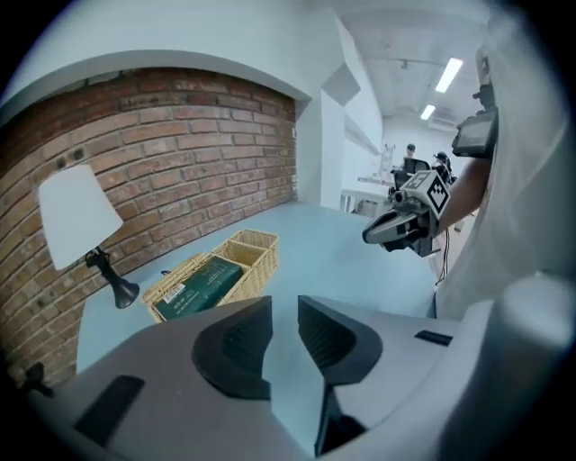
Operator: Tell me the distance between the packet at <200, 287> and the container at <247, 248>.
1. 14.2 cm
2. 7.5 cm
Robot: 1. 14.2 cm
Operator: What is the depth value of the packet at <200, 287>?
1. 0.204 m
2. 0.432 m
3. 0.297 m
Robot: 1. 0.204 m
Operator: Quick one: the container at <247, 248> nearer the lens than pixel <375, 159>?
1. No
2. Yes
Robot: 2. Yes
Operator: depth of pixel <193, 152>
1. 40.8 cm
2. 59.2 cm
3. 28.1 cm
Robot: 1. 40.8 cm
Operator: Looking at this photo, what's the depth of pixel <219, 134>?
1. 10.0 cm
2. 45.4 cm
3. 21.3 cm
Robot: 2. 45.4 cm
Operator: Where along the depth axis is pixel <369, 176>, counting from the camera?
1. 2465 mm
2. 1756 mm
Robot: 1. 2465 mm
